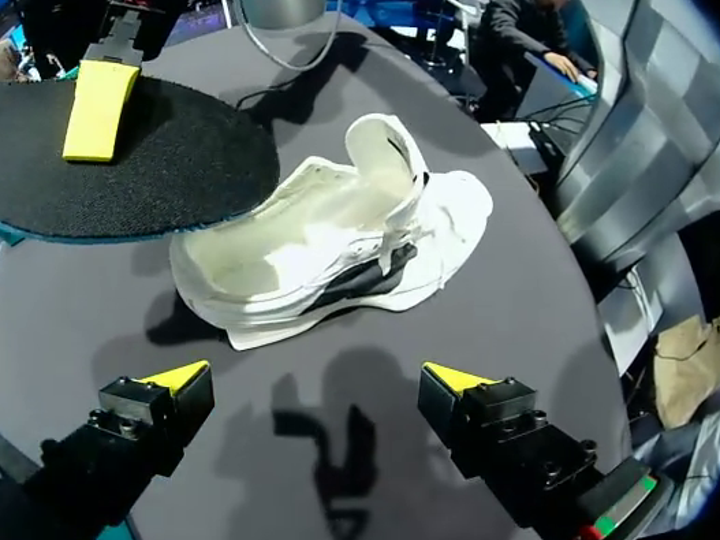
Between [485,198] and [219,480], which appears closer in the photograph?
[219,480]

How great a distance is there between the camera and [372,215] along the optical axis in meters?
0.260

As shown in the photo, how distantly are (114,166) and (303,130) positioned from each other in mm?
335

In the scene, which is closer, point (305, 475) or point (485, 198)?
point (305, 475)

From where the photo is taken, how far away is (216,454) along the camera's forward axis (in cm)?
19.7

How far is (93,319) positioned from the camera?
22.6 centimetres

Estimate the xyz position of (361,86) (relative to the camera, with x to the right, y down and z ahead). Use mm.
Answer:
(10, -317, 431)

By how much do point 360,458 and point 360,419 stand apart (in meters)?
0.037

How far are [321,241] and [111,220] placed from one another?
193 mm

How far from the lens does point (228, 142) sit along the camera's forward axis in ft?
0.381

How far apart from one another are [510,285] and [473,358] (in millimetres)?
96

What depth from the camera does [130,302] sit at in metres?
0.243

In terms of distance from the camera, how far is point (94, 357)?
0.687ft

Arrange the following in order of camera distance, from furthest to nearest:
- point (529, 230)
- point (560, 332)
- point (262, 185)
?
point (529, 230)
point (560, 332)
point (262, 185)

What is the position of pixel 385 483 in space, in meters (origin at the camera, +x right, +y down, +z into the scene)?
(0.028, 0.186, 0.203)

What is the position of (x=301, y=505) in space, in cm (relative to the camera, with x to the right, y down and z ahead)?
(-4.4, 20.6, 18.7)

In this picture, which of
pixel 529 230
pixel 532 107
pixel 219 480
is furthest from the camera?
pixel 532 107

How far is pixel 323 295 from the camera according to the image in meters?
0.197

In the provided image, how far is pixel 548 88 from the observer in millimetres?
757

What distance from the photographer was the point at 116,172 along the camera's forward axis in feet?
0.240

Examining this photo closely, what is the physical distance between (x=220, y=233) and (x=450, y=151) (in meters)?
0.327

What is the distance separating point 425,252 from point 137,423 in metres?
0.220

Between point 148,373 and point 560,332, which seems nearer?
point 148,373
